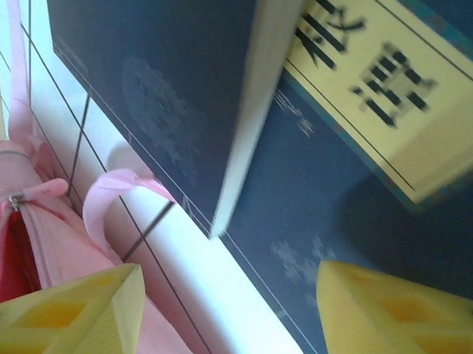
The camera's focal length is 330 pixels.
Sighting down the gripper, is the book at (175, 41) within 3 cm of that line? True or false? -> False.
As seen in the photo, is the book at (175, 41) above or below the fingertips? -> Above.
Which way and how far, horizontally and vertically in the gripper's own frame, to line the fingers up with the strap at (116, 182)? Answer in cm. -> Left by 7.2 cm / down by 3.8 cm.
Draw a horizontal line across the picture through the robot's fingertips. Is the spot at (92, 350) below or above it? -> Below.
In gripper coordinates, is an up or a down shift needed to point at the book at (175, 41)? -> Up.
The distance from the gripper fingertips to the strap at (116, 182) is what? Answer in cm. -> 14.2 cm.
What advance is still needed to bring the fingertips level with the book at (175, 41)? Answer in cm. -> 4.8 cm.
